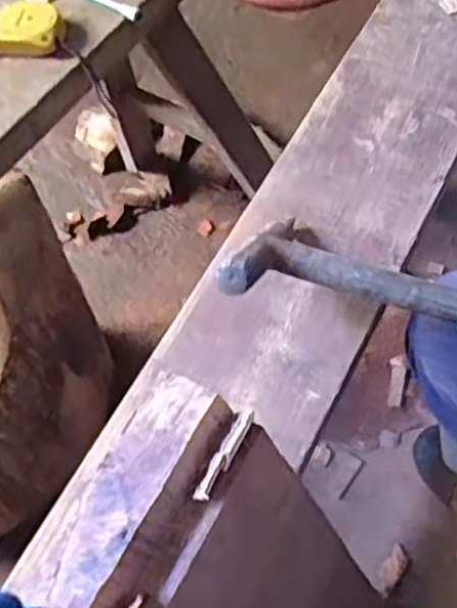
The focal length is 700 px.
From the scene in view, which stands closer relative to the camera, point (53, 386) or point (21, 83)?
point (21, 83)

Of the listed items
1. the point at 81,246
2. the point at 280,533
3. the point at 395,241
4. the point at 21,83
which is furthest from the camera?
the point at 81,246

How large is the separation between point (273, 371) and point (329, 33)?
3.056 feet

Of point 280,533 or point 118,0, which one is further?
point 118,0

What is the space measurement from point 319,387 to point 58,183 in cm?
85.6

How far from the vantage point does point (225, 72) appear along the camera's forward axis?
4.293 feet

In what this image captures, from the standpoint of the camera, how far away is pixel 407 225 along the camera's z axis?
0.524 metres

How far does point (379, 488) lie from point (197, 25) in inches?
34.34

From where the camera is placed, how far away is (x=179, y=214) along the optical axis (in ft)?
3.854

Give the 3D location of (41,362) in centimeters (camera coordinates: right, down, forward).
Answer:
(-19.6, 6.4, 78.4)

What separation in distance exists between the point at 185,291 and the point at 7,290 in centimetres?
40.0

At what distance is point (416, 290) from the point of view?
42.5 cm

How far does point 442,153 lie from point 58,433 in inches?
21.85

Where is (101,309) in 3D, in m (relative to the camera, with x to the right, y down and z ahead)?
(-0.188, 0.009, 1.108)

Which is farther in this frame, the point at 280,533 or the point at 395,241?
the point at 395,241

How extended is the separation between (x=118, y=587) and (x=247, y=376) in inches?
10.00

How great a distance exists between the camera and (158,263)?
1.141 m

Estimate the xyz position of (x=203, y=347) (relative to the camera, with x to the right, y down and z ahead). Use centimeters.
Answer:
(-1.7, 3.1, 51.0)

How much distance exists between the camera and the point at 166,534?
0.853ft

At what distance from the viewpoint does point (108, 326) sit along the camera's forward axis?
3.606 feet

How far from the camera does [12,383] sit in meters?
0.758

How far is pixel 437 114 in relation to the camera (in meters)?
0.572

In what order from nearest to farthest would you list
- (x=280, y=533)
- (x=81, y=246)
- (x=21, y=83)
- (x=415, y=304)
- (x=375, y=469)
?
1. (x=280, y=533)
2. (x=415, y=304)
3. (x=21, y=83)
4. (x=375, y=469)
5. (x=81, y=246)
